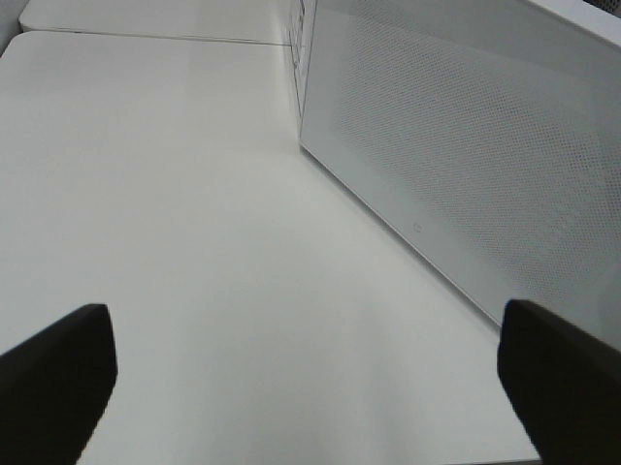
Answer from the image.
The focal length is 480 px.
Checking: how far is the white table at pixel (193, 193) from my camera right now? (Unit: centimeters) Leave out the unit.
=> 47.5
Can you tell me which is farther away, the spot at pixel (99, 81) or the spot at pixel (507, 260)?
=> spot at pixel (99, 81)
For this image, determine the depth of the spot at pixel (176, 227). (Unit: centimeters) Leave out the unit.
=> 44.5
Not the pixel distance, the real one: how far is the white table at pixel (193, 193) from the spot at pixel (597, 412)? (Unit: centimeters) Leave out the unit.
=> 42.6
